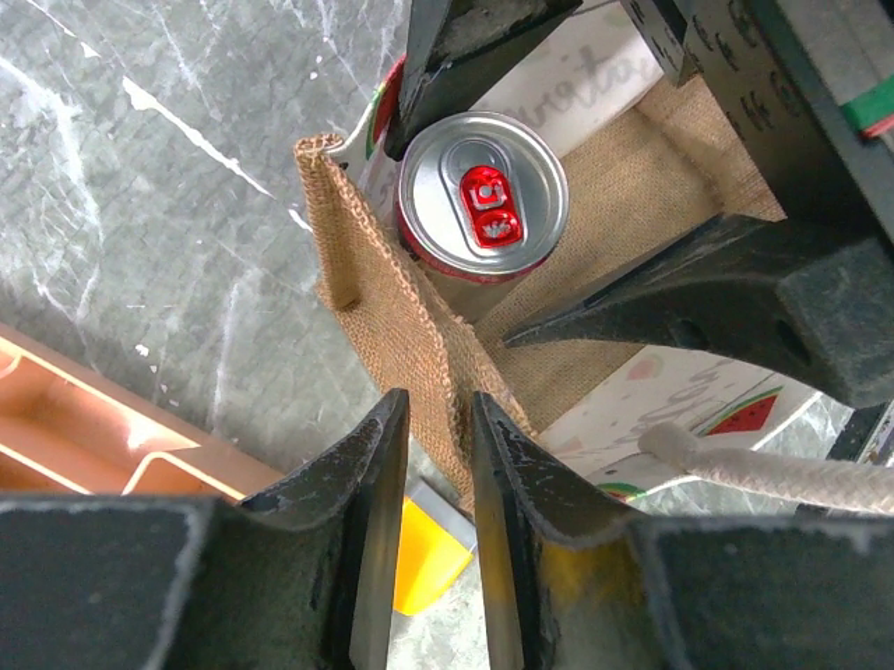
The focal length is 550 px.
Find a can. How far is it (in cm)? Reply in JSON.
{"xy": [482, 184], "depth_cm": 15.8}
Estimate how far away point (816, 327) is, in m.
0.075
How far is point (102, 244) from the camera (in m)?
0.272
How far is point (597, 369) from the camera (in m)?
0.291
